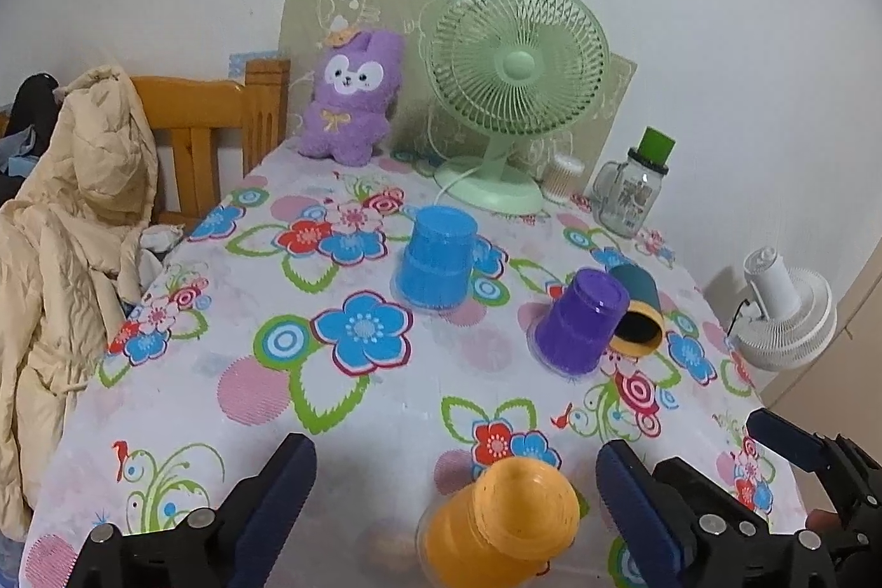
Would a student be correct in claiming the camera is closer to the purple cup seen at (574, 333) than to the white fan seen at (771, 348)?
yes

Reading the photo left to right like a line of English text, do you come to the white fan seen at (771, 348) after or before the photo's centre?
after

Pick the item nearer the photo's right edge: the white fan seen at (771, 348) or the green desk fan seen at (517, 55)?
the white fan

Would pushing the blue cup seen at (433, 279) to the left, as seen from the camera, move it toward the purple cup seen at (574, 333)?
no

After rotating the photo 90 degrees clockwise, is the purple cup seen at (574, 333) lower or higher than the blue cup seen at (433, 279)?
lower

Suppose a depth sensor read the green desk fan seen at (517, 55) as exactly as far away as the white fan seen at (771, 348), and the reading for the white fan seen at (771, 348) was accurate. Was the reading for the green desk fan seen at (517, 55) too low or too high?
too high

